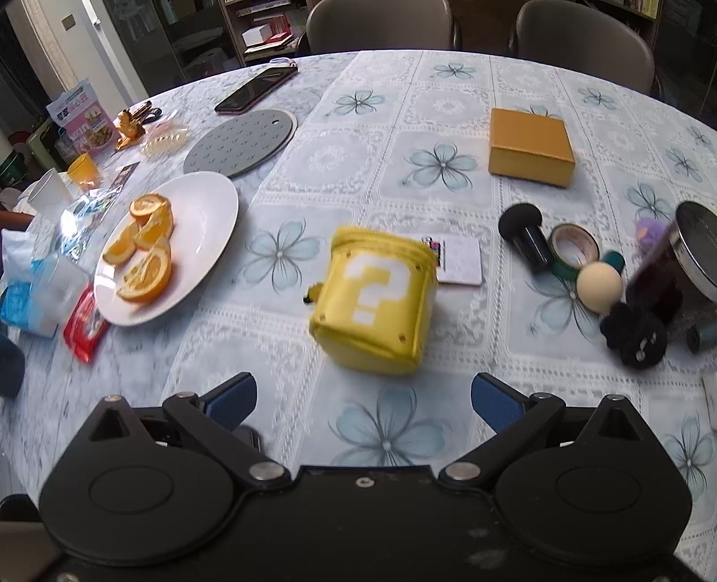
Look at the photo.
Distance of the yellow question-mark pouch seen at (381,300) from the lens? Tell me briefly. Looks like 17.7 cm.
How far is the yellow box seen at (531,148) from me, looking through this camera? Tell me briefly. I'd say 26.9 cm.
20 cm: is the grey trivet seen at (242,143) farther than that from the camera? Yes
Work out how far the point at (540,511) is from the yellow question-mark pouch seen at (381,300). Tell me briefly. Best guess: 14.0 cm.
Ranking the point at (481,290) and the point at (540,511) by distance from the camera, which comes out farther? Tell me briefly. Farther: the point at (481,290)
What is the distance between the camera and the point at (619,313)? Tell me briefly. The camera is 18.5 cm from the point at (619,313).
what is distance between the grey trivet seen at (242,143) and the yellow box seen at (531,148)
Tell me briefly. approx 34.6 cm
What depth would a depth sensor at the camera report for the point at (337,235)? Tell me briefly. About 20.4 cm from the camera.
